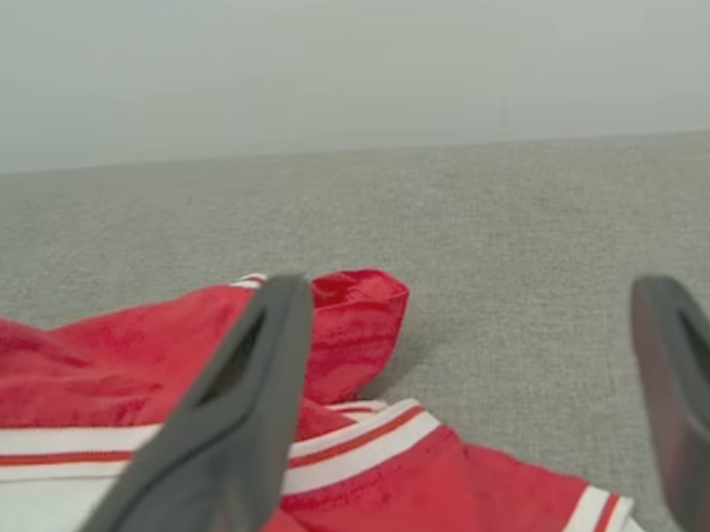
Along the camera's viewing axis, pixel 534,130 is 0.663 m out.
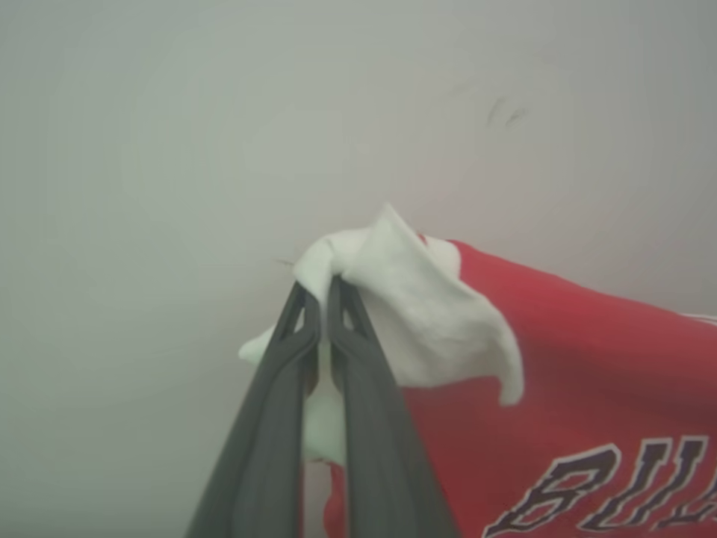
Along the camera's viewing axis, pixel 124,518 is 0.284 m out.
